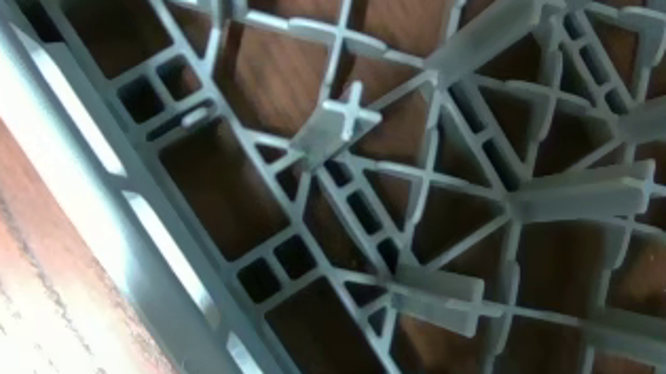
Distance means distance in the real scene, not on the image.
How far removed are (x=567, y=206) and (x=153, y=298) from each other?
0.119 m

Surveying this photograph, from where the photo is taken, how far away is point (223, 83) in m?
0.240

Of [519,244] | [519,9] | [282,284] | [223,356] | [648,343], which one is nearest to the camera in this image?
[223,356]

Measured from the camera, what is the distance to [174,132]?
0.724 ft

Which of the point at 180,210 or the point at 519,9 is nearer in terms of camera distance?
the point at 519,9

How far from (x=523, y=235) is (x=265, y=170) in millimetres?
97

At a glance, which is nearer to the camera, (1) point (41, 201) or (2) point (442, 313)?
(2) point (442, 313)

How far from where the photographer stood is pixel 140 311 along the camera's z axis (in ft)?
0.445

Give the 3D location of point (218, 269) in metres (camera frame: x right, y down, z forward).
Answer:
(-0.035, 0.026, 0.215)

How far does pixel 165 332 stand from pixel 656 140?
0.200 meters

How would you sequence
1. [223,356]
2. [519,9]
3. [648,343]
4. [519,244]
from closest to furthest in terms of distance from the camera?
[223,356] → [519,9] → [648,343] → [519,244]

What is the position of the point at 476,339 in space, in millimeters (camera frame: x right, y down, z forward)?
(52, 55, 243)

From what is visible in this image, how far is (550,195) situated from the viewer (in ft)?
0.659

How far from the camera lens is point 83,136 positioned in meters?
0.139

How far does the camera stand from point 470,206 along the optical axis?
0.786ft

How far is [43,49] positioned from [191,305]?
71 mm

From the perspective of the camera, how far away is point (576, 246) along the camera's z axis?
250mm

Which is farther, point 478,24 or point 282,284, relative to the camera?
point 282,284

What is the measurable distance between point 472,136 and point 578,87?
45 millimetres

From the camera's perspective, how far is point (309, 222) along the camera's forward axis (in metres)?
0.230

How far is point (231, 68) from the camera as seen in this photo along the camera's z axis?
9.49 inches

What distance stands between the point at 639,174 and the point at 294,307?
0.120 metres

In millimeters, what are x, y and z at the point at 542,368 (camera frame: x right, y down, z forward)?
(78, 67, 244)
